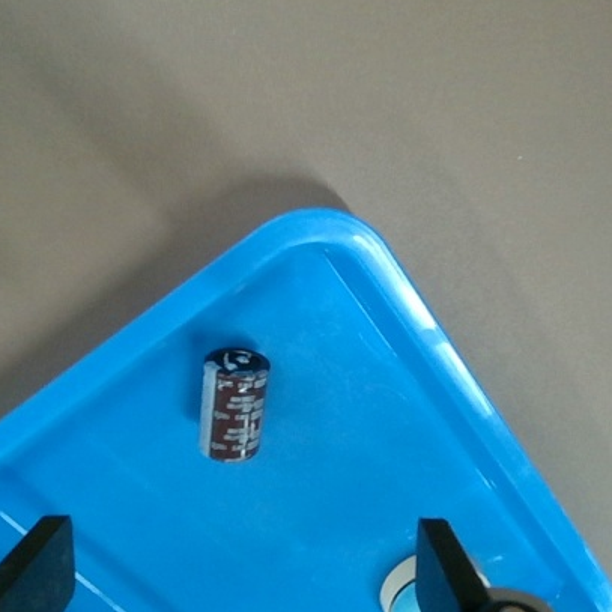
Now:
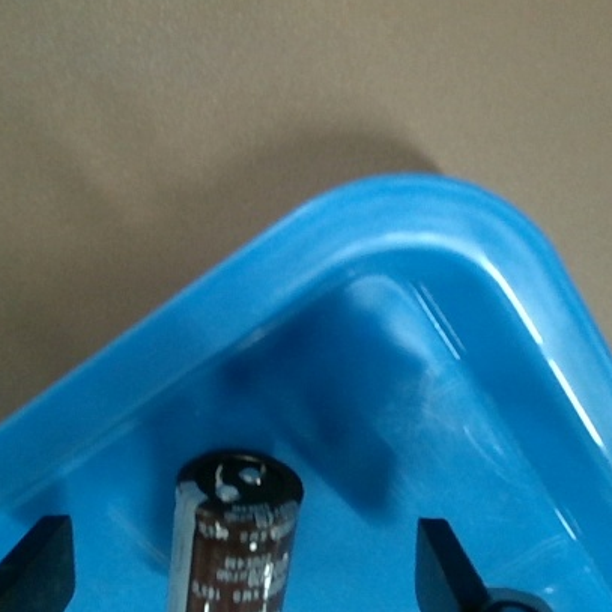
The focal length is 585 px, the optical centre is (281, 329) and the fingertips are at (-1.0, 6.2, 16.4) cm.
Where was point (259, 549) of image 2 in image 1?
[248, 392]
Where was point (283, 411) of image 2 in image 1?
[258, 326]
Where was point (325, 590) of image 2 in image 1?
[284, 428]
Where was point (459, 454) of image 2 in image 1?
[357, 349]
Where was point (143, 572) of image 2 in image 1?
[183, 420]
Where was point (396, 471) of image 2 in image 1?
[322, 359]
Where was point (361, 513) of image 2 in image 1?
[303, 384]
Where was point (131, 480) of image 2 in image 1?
[176, 365]
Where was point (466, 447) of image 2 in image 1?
[361, 345]
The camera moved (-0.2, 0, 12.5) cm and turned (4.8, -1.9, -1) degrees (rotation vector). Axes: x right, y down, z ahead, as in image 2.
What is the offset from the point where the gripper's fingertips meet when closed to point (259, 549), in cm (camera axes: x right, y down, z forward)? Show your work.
Same point in image 1: (248, 392)
Lens distortion: small
Corrected for the turn = (248, 392) rotated by (-4.8, 1.9, 1) degrees = (266, 442)
Disparity in y = 442 - 549 = -107 px
Pixels from centre = 442 - 329 = 113 px
Depth = (focal length * move down - pixels from centre * move ahead) / disparity = (585 * 0 - 113 * 12.5) / (-107) = (0 - 1412.5) / (-107) = -1412.5 / (-107) = 13.2 cm
Right of the camera = (x - centre x) * depth / focal length = (259 - 281) * 13.2 / 585 = -0.5 cm
Down from the camera = (y - centre y) * depth / focal length = (549 - 329) * 13.2 / 585 = 5.0 cm
Offset = (right, down, depth) - fingertips = (-0.5, 5.0, 13.2) - (-1.0, 6.2, 16.4) = (0.5, -1.2, -3.2) cm
If I closed now, would that point be between the fingertips? maybe
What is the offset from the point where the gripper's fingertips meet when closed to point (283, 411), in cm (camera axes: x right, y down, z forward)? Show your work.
Same point in image 1: (258, 326)
Lens distortion: small, but the shift is too small to rely on once the turn is undone
Depth by eye: about 14.8 cm
Right of the camera = (x - centre x) * depth / focal length = (283 - 281) * 14.8 / 585 = 0.1 cm
Down from the camera = (y - centre y) * depth / focal length = (411 - 329) * 14.8 / 585 = 2.1 cm
Offset = (right, down, depth) - fingertips = (0.1, 2.1, 14.8) - (-1.0, 6.2, 16.4) = (1.1, -4.1, -1.6) cm
If I closed now, would that point be between the fingertips? no
